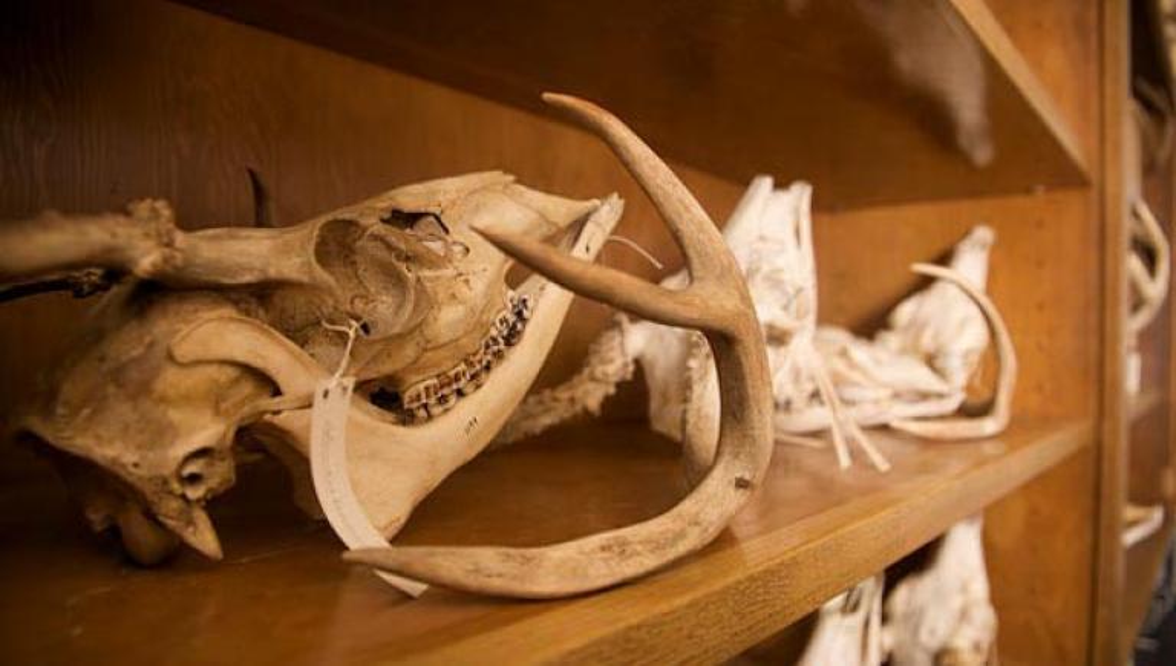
Q: Could you tell me how long the paper tag at pixel (340, 478) is in the real world, in centimetres?
A: 9.1 cm
Q: Work out how far the paper tag at pixel (340, 478) is from the camera's viewpoint. Answer in centimetres.
A: 37.5 cm
Q: Could you tell me how far apart the antler tine at pixel (604, 280) and the paper tag at pixel (340, 478) really are, in centimetres?
A: 13.5 cm
